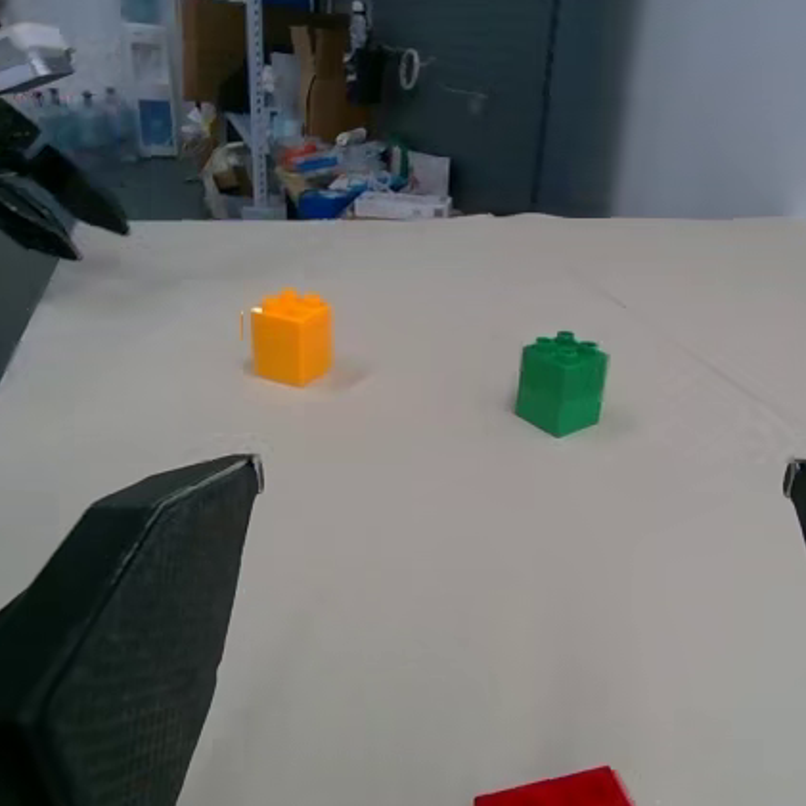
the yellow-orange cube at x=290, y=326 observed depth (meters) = 0.39
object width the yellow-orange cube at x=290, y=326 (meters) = 0.04
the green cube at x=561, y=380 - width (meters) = 0.04
